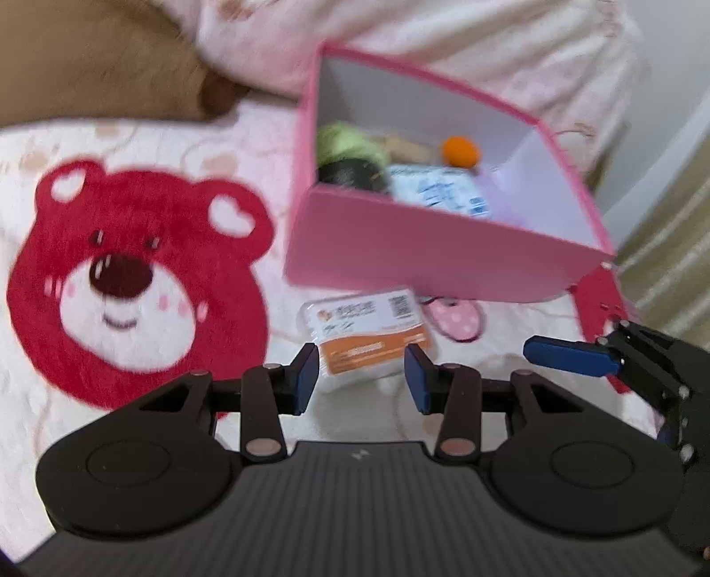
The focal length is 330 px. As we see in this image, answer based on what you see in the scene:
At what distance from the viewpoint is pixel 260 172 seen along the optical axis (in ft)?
0.910

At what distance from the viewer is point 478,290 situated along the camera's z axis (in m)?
0.273

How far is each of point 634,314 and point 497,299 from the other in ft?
1.035

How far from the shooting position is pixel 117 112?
230mm

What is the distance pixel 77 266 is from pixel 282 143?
22.0 cm

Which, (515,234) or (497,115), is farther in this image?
(497,115)

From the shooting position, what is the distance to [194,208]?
0.236m

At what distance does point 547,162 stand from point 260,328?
34.5 cm

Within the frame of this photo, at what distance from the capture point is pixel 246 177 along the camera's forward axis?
0.269m

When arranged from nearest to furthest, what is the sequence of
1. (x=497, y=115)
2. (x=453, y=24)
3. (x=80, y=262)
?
(x=80, y=262), (x=453, y=24), (x=497, y=115)

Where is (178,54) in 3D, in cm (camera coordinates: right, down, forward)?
(-16.7, -20.6, 22.1)

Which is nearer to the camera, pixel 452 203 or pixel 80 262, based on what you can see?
pixel 80 262

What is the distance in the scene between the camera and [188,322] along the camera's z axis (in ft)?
0.643

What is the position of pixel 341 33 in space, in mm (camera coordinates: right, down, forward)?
(-17, -237, 259)

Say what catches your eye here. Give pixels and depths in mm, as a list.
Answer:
- bear-print blanket (132,284): 190 mm
- pink box (435,248): 208 mm

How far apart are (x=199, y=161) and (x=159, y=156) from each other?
0.132ft

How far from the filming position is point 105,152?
0.224 meters

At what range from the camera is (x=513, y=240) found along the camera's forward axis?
0.673ft
